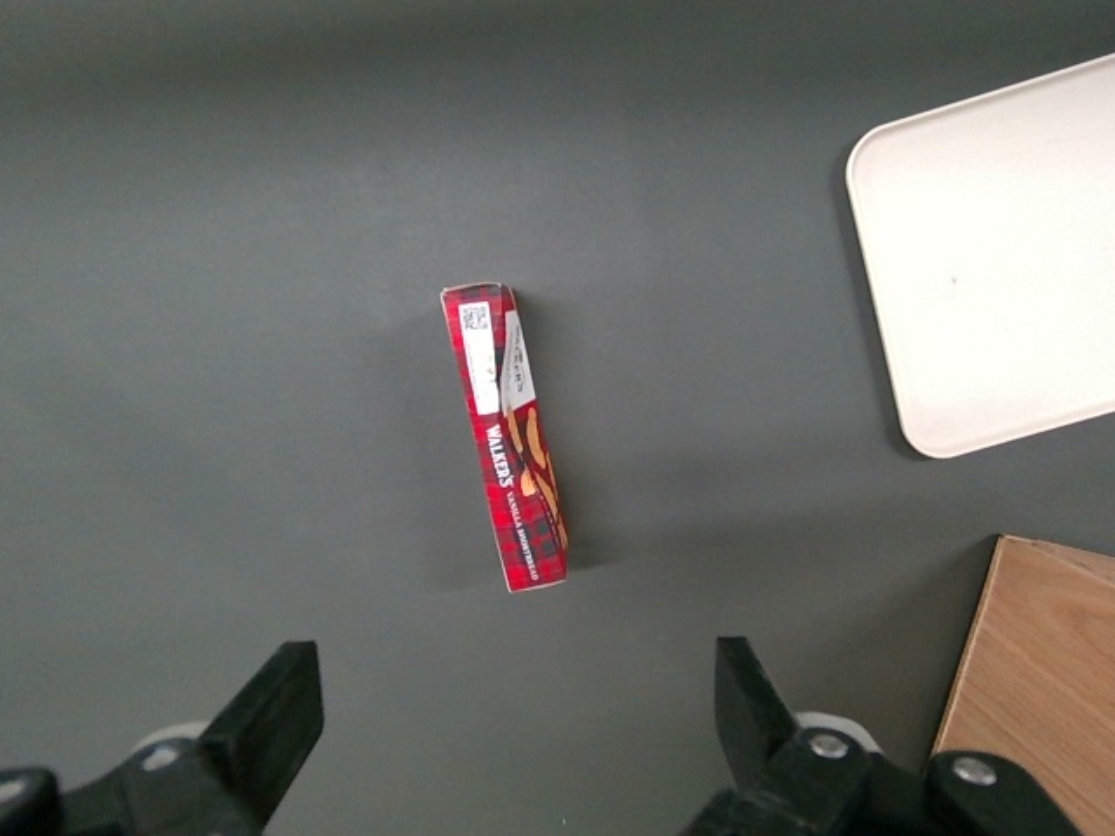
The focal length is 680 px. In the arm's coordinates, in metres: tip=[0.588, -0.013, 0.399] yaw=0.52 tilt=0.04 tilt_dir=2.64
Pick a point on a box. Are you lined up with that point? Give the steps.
Box: at (509, 436)
Going straight down, the gripper lands at: (555, 427)
Gap right in the image ≈ -0.028 m
Gap up in the image ≈ 0.007 m
Image right, in the arm's axes = (cos(yaw), sin(yaw)) = (cos(0.52), sin(0.52)) = (0.868, 0.497)
Image up, in the arm's axes = (-sin(yaw), cos(yaw)) = (-0.497, 0.868)
Move = gap right × image right + gap up × image up = -0.028 × (0.868, 0.497) + 0.007 × (-0.497, 0.868) = (-0.028, -0.008) m
New position = tip + move = (0.588, -0.013) + (-0.028, -0.008) = (0.560, -0.021) m
Length of the move = √((-0.028)² + (-0.008)²) = 0.029 m
Lined up (within 0.02 m)? 0.029 ≥ 0.02, so no
